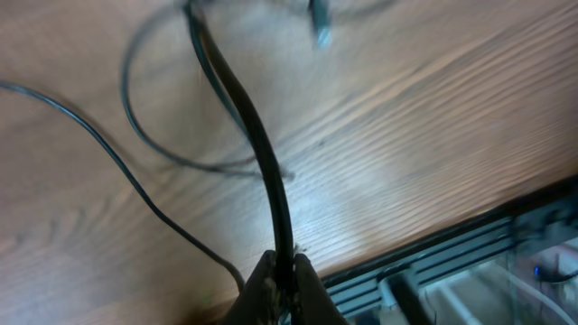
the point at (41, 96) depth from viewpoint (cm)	24.6
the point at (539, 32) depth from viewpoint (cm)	27.9
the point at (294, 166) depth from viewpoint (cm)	30.2
